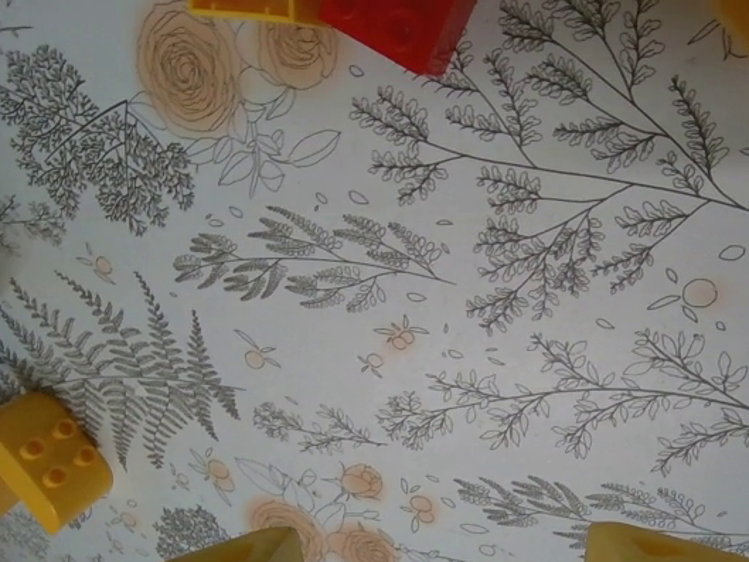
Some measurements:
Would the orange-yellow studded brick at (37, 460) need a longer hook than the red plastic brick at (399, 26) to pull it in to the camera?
yes
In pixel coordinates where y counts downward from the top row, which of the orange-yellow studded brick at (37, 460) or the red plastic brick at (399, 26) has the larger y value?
the orange-yellow studded brick
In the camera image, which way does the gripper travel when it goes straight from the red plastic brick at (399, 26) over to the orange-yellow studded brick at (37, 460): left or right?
left
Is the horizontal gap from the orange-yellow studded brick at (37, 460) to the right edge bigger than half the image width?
yes
